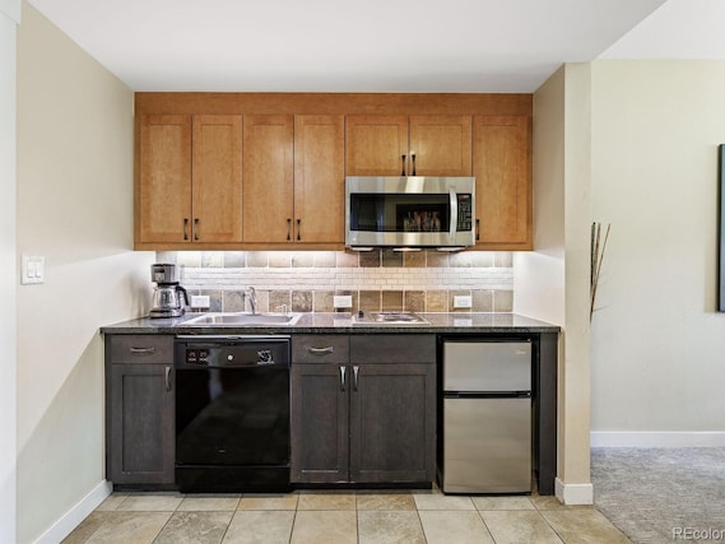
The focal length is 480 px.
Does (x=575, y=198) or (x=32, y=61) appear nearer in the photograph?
(x=32, y=61)

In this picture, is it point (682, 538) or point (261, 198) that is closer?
point (682, 538)

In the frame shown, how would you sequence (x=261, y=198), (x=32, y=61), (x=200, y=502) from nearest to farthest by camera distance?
(x=32, y=61), (x=200, y=502), (x=261, y=198)

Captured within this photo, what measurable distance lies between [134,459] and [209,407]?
51 centimetres

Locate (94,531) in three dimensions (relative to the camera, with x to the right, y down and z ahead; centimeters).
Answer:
(-127, 124, 224)

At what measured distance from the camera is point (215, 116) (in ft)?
9.76

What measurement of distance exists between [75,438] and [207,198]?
152 centimetres

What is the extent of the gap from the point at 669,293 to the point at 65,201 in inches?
148

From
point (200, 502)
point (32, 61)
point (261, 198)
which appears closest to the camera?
point (32, 61)

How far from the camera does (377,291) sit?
131 inches

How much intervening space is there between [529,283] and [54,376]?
2.68 meters

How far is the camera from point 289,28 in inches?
86.9

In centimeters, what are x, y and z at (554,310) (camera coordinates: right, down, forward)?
(108, 22, 273)

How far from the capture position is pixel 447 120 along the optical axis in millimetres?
3034

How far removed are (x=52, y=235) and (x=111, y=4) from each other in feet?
3.38

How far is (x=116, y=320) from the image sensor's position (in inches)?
108

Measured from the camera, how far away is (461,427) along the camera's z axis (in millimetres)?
2606

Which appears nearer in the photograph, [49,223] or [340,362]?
[49,223]

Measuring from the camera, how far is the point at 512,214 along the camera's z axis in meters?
3.05

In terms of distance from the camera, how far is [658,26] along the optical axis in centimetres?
280

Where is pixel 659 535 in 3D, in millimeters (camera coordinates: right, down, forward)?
(1384, 1231, 2281)

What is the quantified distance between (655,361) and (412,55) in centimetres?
265

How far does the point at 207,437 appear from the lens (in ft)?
8.43
